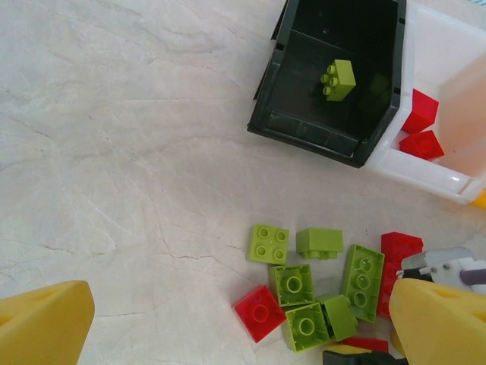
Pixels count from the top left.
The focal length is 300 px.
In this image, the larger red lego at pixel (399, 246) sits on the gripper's right.
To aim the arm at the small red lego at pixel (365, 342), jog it eleven centimetres right and sixteen centimetres down.
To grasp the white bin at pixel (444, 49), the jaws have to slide right.
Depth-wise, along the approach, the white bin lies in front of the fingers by thirty centimetres.
